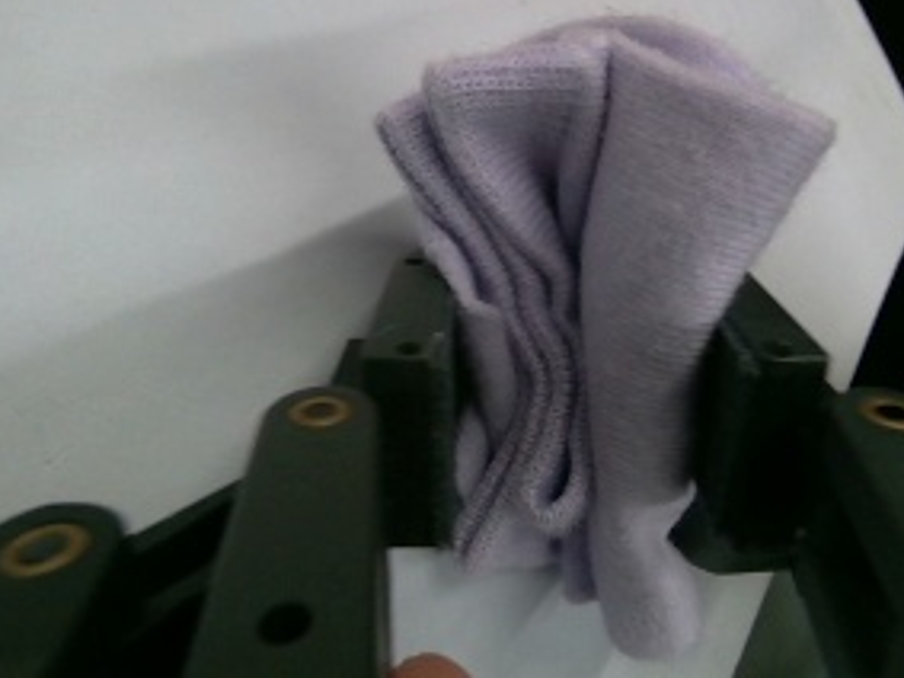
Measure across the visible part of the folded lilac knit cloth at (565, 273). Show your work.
Actual span ≈ 7.5 cm
Opposite edges: (486, 565), (636, 16)
Span in pixels = √((636 − 486)² + (565 − 16)²) = 569 px
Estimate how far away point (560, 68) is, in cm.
7.7
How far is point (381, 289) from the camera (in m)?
0.111
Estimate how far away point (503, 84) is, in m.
0.078
